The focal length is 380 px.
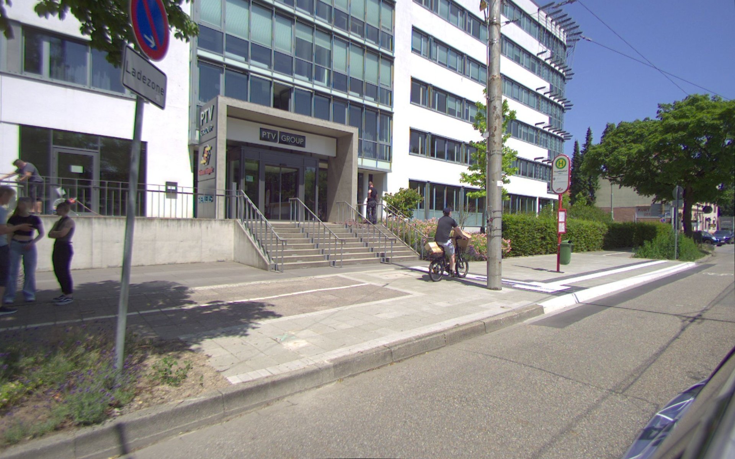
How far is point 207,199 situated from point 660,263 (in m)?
17.6

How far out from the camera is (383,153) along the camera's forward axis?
22086 millimetres

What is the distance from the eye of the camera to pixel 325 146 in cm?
1775

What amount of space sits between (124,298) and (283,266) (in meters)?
4.46

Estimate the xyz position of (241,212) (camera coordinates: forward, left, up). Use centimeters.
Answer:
(1195, 380, 40)

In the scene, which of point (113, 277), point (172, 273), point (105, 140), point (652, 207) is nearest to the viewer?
point (113, 277)

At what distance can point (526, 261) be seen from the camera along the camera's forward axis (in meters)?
14.3

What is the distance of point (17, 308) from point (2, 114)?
9.56 meters

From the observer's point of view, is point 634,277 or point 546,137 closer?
point 634,277

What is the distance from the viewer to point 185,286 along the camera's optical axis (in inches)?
301

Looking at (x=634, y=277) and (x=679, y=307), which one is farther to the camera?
(x=634, y=277)

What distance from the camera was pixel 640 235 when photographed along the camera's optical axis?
28.3 meters

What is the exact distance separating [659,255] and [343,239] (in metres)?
16.1

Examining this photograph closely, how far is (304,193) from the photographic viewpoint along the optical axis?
19983 millimetres

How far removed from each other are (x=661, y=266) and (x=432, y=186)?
18.0m

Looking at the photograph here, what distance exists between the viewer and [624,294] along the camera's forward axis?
8.91m

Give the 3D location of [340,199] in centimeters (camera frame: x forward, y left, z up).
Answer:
(1492, 86, 95)

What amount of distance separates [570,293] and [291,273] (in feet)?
21.2

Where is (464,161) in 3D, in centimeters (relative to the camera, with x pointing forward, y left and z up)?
(2749, -735, 441)

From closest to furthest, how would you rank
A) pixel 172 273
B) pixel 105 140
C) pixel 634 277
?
pixel 172 273
pixel 634 277
pixel 105 140

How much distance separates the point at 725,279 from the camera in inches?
452

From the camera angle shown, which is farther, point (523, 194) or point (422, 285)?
point (523, 194)

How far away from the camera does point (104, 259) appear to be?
391 inches
